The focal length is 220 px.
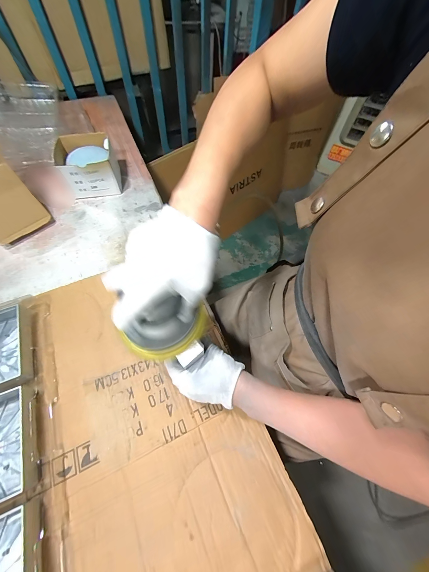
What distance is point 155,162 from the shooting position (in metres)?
0.91

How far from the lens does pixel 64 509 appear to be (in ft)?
1.00

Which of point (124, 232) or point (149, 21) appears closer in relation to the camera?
point (124, 232)

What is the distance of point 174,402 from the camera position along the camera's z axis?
0.37m

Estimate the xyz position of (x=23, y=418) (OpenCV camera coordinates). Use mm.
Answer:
(-296, 205, 346)

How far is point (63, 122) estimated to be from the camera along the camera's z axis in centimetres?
76.5

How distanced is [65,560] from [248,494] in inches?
9.72

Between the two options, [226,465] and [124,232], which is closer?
[226,465]

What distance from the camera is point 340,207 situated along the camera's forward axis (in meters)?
0.19

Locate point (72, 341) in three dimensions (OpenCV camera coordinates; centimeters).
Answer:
(-26.4, 10.4, 41.6)

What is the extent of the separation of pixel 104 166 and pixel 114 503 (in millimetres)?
674

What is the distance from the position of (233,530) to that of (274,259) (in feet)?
4.09

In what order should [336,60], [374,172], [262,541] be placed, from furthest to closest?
[262,541] → [336,60] → [374,172]

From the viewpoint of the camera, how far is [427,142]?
137 mm

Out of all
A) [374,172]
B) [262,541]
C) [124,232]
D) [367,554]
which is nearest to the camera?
[374,172]

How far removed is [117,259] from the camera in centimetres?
53.2

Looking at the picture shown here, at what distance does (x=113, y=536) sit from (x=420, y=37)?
579mm

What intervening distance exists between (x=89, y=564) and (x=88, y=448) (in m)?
0.12

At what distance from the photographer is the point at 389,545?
82.0 cm

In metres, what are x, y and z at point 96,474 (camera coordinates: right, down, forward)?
(-0.172, 0.274, 0.325)

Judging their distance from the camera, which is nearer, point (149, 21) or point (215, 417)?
point (215, 417)

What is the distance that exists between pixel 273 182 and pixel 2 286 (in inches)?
65.80

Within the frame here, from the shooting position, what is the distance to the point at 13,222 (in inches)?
21.56
